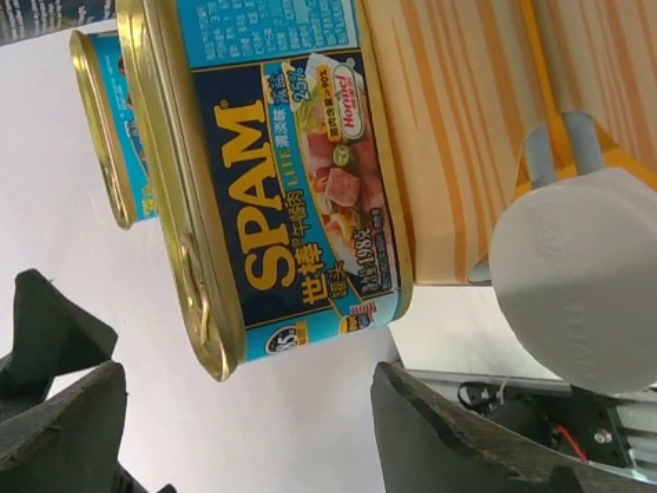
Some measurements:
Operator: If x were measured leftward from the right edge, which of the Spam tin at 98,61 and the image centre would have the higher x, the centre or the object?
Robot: The object
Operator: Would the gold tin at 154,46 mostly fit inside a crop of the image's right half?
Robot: No
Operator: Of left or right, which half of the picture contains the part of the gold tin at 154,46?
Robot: Left
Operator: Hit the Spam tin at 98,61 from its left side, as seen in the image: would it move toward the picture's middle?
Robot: Yes
